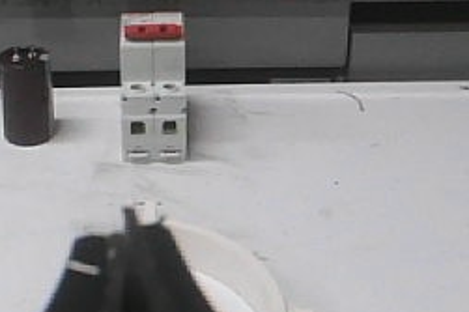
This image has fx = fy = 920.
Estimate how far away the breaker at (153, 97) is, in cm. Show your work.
Real size ≈ 8.0 cm
Edge pixels: (151, 14), (155, 160)
Size in the image = sqrt((155 - 151)^2 + (160 - 14)^2) = 146 px
Distance from the camera = focal length * real size / size in the image = 920 * 8.0 / 146 = 50.4 cm
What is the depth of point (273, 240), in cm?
43.9
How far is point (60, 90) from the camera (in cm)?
59.0
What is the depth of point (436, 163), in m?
0.495
